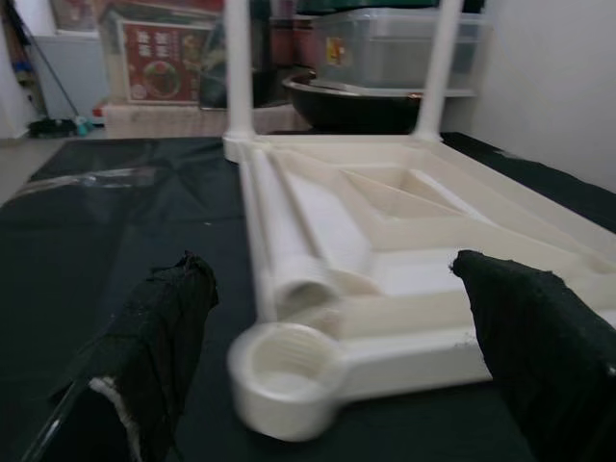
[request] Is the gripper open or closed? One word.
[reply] Open
[request] Tell me the distance from the viewpoint to the spot at x=70, y=141.
[reply] The depth is 26.4 inches.
[request] I'd like to know which is nearer the camera: the spot at x=65, y=244 or the spot at x=457, y=167.
[reply] Closer: the spot at x=65, y=244
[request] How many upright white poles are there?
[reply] There are two upright white poles.
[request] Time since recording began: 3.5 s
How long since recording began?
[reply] 3.5 seconds
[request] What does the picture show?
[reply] A cream plastic frame with round sockets and upright poles lies on a black surface between two dark gripper fingers, with boxes and containers behind it.
[request] Assess if the spot at x=79, y=152 is at a larger distance from the camera than the spot at x=89, y=192.
[reply] Yes.
[request] The red-printed carton seen at x=158, y=63 — depth?
[reply] It's about 38.0 inches away.
